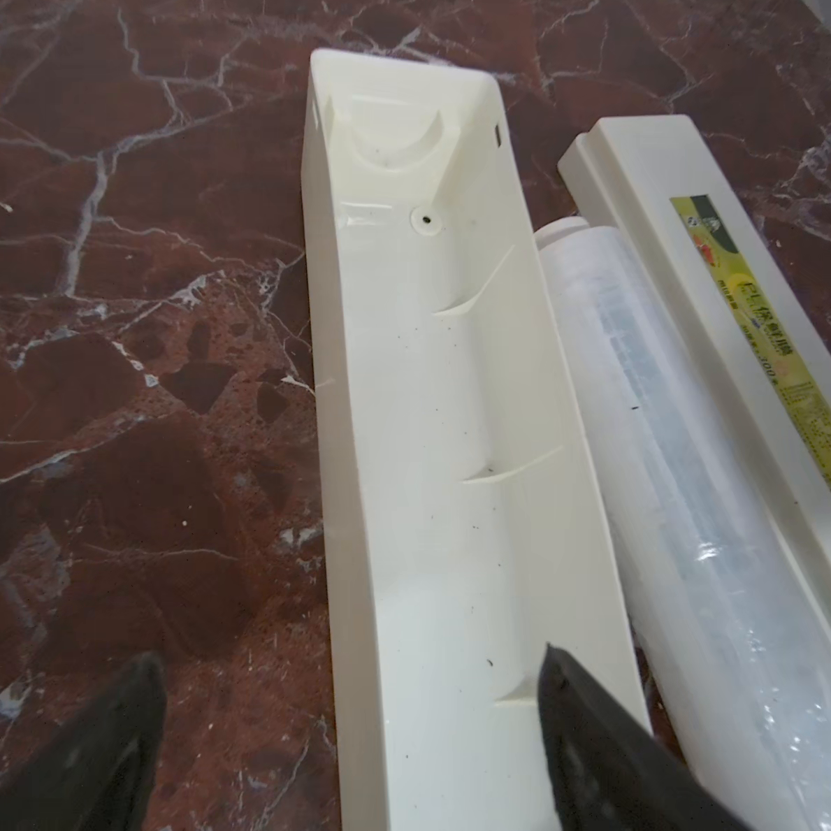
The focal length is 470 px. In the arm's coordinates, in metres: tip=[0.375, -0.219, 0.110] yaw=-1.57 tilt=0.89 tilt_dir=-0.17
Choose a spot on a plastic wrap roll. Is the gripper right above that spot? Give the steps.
Plastic wrap roll: at (774, 727)
Spot straight below the gripper: (297, 651)
Error right in the image ≈ 0.166 m
Error up in the image ≈ -0.024 m
Image right, in the arm's axes = (cos(yaw), sin(yaw)) = (cos(-1.57), sin(-1.57)) = (0.001, -1.000)
Image up, in the arm's axes = (-sin(yaw), cos(yaw)) = (1.000, 0.001)
Move = error right * image right + error up * image up = 0.166 * (0.001, -1.000) + (-0.024) * (1.000, 0.001) = (-0.024, -0.166) m
Goal = tip + move = (0.375, -0.219) + (-0.024, -0.166) = (0.351, -0.385) m
Length of the move = sqrt((-0.024)^2 + (-0.166)^2) = 0.168 m
Lined up (within 0.02 m)? 0.168 >= 0.02, so no
